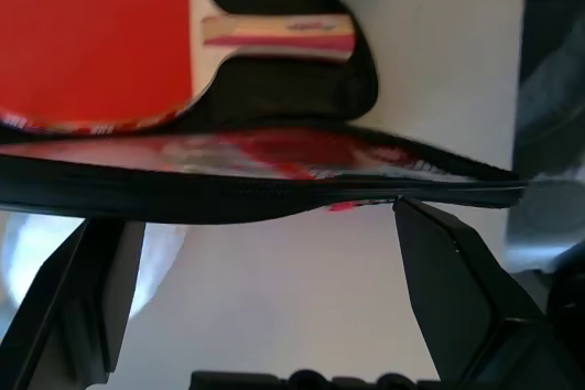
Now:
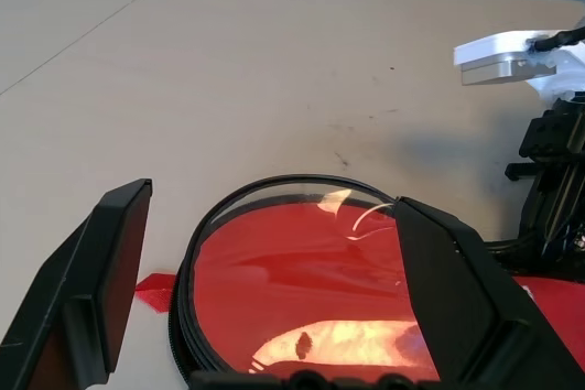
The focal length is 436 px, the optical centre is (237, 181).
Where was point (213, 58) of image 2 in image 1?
out of view
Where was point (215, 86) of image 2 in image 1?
out of view
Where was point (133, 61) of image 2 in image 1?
out of view
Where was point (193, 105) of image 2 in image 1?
out of view
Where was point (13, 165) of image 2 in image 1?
out of view
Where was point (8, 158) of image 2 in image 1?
out of view
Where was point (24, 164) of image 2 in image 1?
out of view
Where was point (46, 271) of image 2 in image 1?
on the gripper
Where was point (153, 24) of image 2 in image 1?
out of view
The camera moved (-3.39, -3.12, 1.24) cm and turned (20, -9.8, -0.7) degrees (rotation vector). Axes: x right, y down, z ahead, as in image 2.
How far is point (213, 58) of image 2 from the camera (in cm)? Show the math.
In image 1: out of view, so can't triangulate
Depth ≈ 49.4 cm
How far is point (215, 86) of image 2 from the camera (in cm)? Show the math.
In image 1: out of view, so can't triangulate
Depth ≈ 45.4 cm
